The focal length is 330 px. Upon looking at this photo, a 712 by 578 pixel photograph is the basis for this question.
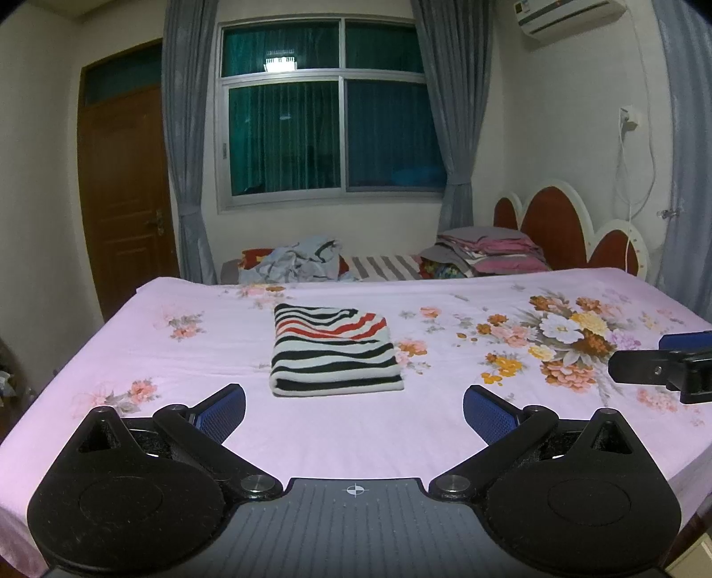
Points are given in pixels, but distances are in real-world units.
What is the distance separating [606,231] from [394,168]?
1500mm

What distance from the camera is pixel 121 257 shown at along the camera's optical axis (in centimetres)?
205.5

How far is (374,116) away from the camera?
207.1 cm

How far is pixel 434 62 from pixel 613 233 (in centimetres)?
164.6

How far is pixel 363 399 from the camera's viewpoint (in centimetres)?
51.9

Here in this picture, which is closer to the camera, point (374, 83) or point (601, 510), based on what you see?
point (601, 510)

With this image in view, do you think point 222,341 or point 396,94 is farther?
point 396,94

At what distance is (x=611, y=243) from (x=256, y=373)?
159.9cm

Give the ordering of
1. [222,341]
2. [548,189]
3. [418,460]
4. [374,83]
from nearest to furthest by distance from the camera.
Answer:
[418,460]
[222,341]
[548,189]
[374,83]

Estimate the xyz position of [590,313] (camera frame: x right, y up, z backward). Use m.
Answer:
(0.663, -0.016, -0.780)

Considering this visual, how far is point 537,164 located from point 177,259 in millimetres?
2557

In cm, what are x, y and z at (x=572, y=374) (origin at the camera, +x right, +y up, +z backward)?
(42.3, -13.1, -54.8)

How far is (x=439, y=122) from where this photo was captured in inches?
79.92

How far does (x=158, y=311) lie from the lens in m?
0.757

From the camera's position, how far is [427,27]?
170.7cm

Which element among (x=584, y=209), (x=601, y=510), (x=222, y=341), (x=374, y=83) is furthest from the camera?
(x=374, y=83)

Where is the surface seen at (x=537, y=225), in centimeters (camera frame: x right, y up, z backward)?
(111.7, 50.9, -180.8)

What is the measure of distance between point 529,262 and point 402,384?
4.112 ft

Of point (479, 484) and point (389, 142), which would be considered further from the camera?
point (389, 142)

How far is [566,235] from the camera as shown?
1569mm

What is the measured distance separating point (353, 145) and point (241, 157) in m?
0.789

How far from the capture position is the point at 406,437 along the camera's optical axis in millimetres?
442

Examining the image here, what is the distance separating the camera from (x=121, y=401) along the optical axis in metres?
0.457
